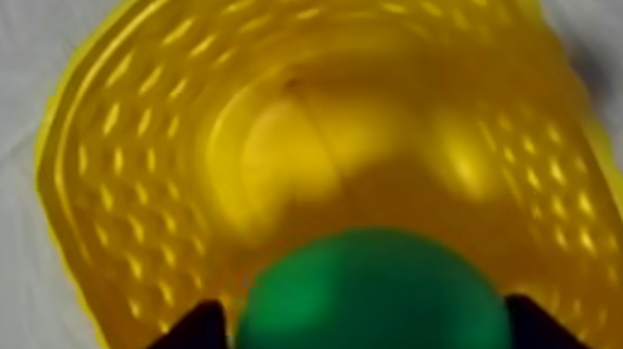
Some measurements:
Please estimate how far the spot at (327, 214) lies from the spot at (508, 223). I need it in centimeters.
8 centimeters
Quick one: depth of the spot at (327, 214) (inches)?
11 inches
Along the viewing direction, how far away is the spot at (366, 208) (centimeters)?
27 centimeters
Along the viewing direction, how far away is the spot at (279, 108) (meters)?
0.28 meters
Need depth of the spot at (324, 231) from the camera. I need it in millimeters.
275 millimeters
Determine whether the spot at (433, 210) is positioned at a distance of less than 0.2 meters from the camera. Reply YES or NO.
NO
